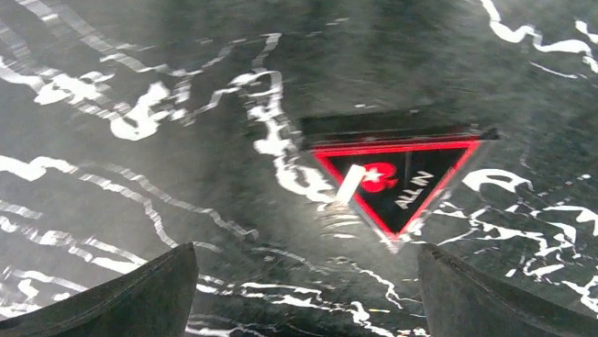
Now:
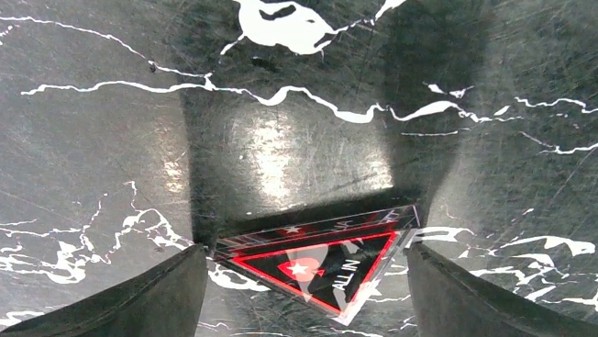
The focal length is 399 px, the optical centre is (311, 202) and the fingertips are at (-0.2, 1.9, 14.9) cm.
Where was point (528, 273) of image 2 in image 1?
[551, 244]
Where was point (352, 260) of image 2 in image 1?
[426, 172]
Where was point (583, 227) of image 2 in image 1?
out of view
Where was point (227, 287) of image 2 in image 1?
[286, 188]
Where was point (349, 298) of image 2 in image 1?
[403, 223]
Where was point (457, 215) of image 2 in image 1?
[528, 163]
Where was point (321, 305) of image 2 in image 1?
[377, 223]
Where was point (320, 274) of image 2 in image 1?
[390, 184]
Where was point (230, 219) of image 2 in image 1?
[337, 109]
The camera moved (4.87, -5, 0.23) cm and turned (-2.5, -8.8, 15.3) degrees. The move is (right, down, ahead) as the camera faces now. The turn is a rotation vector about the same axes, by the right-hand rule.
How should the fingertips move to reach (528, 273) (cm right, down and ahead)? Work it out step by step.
Match in image 1: (551, 244)
Lens distortion: small
With the camera's turn undone = (551, 244) rotated by (2.5, 8.8, -15.3) degrees = (644, 149)
Shift in y = 149 − 273 = -124 px
Pixels from centre = 149 − 202 = -53 px
Depth = (focal length × move down − pixels from centre × move ahead) ÷ shift = (399 × (-5) − (-53) × 0.23) ÷ (-124) = (-1995 − (-12.19)) ÷ (-124) = -1982.81 ÷ (-124) = 16.0 cm
Right of the camera = (x − centre x) × depth ÷ focal length = (528 − 311) × 16.0 ÷ 399 = 8.7 cm
Down from the camera = (y − centre y) × depth ÷ focal length = (273 − 202) × 16.0 ÷ 399 = 2.8 cm
Offset = (right, down, depth) − fingertips = (8.7, 2.8, 16.0) − (-0.2, 1.9, 14.9) = (8.9, 0.9, 1.1) cm
Between the fingers? no
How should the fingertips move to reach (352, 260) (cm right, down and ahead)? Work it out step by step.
Match in image 1: (426, 172)
Lens distortion: small
With the camera's turn undone = (426, 172) rotated by (2.5, 8.8, -15.3) degrees = (481, 113)
Shift in y = 113 − 260 = -147 px
Pixels from centre = 113 − 202 = -89 px
Depth = (focal length × move down − pixels from centre × move ahead) ÷ shift = (399 × (-5) − (-89) × 0.23) ÷ (-147) = (-1995 − (-20.47)) ÷ (-147) = -1974.53 ÷ (-147) = 13.4 cm
Right of the camera = (x − centre x) × depth ÷ focal length = (352 − 311) × 13.4 ÷ 399 = 1.4 cm
Down from the camera = (y − centre y) × depth ÷ focal length = (260 − 202) × 13.4 ÷ 399 = 1.9 cm
Offset = (right, down, depth) − fingertips = (1.4, 1.9, 13.4) − (-0.2, 1.9, 14.9) = (1.6, 0.0, -1.5) cm
Between the fingers? maybe
